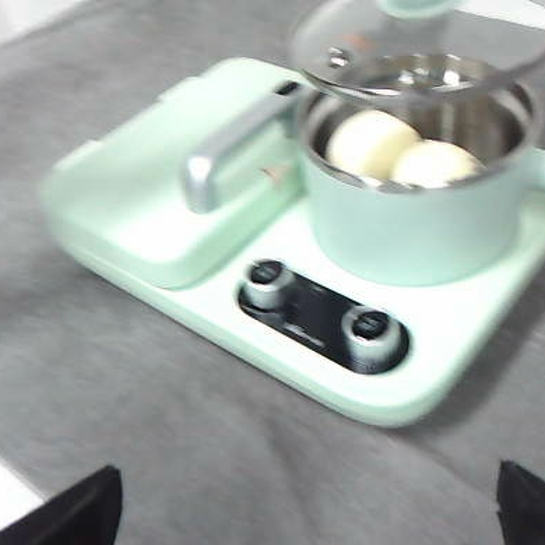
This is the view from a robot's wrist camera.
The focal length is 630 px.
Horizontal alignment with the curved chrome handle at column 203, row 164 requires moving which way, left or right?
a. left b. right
a
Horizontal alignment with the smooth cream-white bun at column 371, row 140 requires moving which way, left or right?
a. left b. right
b
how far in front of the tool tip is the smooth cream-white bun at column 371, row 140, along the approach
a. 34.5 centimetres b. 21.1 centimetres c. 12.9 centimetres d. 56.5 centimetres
a
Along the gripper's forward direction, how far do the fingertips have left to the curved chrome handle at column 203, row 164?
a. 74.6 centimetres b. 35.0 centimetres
b
